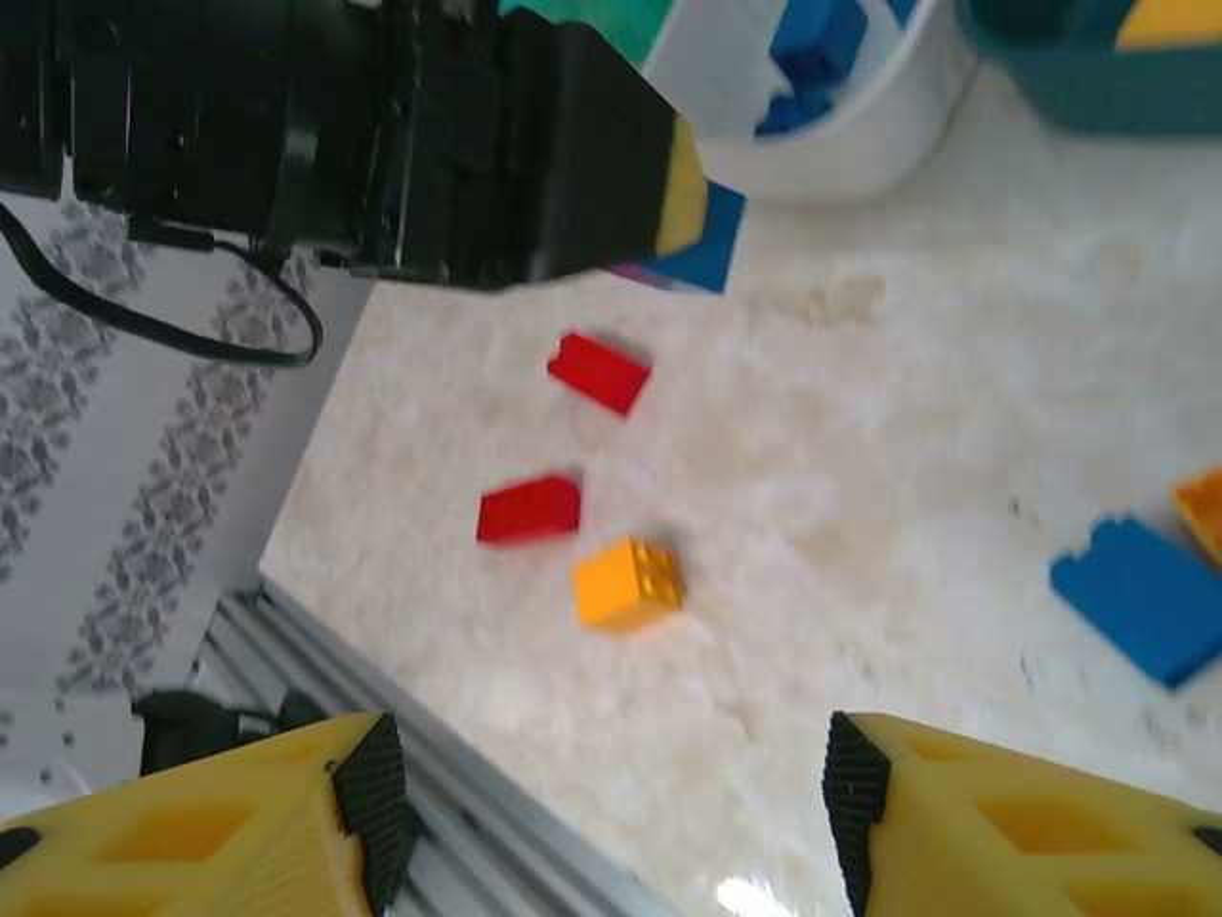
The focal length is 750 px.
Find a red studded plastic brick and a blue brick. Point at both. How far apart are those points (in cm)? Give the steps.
Red studded plastic brick: at (527, 511), depth ≈ 42.0 cm
Blue brick: at (1138, 587), depth ≈ 21.2 cm
Gap across the image ≈ 19.7 cm
Depth gap = 42.0 - 21.2 = 20.8 cm
Total distance = sqrt(gap across the image^2 + depth gap^2) = sqrt(19.7^2 + 20.8^2) = 28.6 cm
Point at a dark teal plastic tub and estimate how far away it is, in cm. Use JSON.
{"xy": [1093, 86], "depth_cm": 25.2}
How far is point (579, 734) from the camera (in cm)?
37.3
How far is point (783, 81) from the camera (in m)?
0.419
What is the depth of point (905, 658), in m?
0.279
